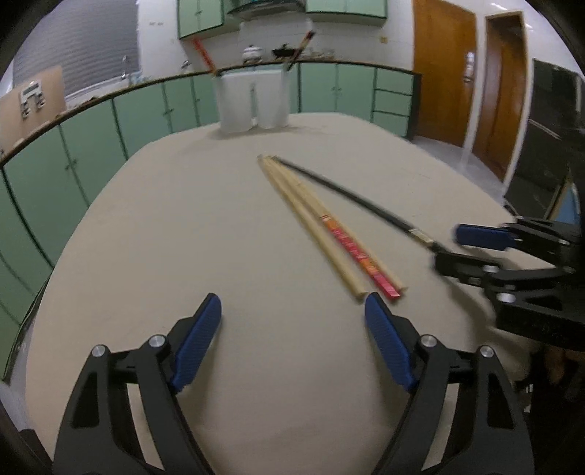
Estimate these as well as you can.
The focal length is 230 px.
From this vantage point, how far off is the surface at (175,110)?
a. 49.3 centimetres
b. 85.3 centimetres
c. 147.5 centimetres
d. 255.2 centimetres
c.

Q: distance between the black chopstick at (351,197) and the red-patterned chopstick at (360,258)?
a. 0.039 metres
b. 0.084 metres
b.

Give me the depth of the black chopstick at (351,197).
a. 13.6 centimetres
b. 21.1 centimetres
b.

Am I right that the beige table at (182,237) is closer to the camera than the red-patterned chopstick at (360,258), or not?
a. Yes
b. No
b.

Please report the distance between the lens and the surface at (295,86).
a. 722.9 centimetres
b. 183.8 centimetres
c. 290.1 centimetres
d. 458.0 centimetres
b.

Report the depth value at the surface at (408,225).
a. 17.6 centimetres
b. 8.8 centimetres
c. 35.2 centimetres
a.

